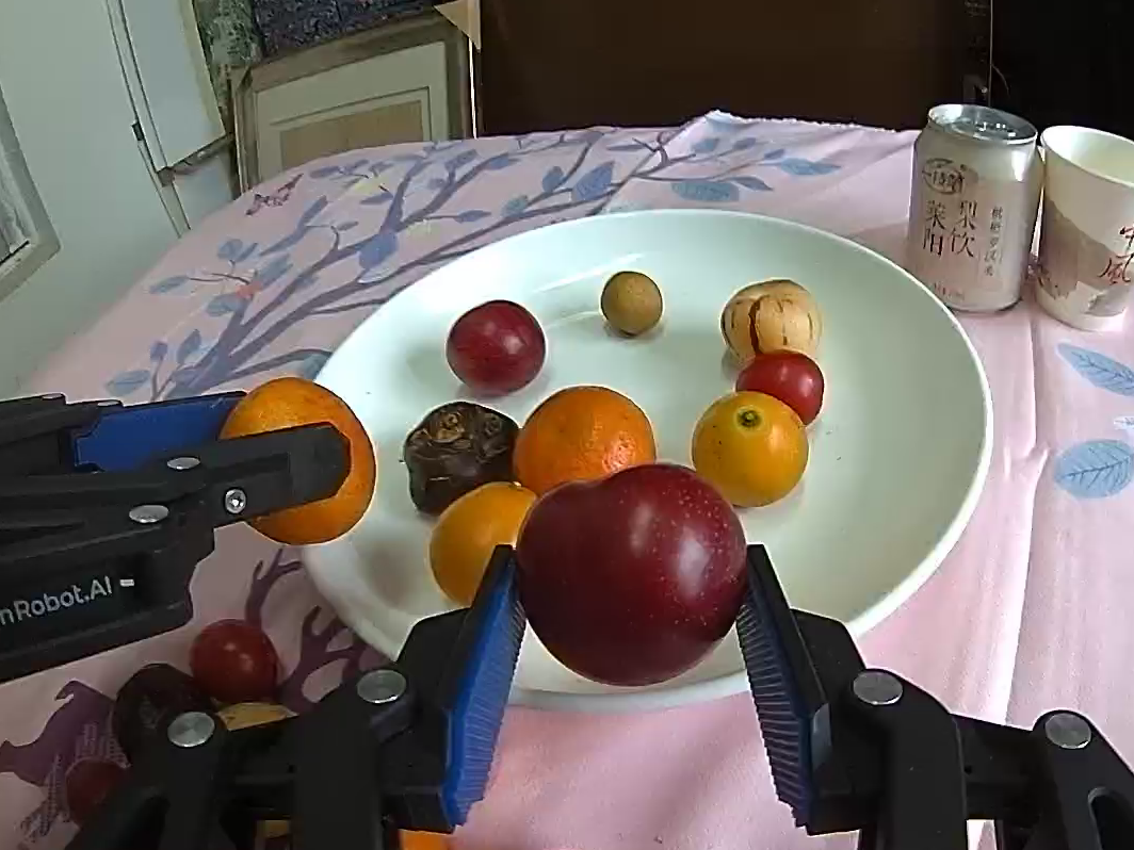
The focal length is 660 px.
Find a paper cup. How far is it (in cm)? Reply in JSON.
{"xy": [1110, 189], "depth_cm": 21.0}
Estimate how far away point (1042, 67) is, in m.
0.719
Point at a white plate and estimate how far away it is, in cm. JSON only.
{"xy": [885, 496], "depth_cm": 19.9}
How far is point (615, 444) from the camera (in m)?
0.194
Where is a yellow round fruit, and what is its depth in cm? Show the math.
Location: (748, 438)
Edges: (709, 408), (795, 487)
Size in the image = sqrt((795 - 709)^2 + (487 - 408)^2) = 117 px
Real size: about 3.6 cm
Depth = focal length * real size / size in the image = 660 * 3.6 / 117 = 20.3 cm
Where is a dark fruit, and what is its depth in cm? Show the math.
Location: (495, 347)
Edges: (452, 370), (538, 327)
Size in the image = sqrt((538 - 452)^2 + (370 - 327)^2) = 96 px
Real size: about 3.9 cm
Depth = focal length * real size / size in the image = 660 * 3.9 / 96 = 26.8 cm
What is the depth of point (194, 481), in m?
0.103
